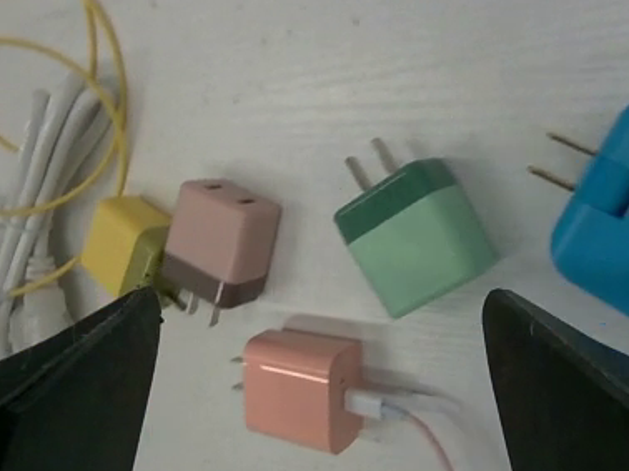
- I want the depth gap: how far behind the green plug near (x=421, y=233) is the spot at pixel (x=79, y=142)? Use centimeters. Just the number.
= 11.7
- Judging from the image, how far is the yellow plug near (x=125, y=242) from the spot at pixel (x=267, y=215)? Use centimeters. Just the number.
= 7.0
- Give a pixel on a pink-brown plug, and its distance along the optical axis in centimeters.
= (x=223, y=242), 26.7 cm
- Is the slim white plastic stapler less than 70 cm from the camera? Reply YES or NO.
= Not in view.
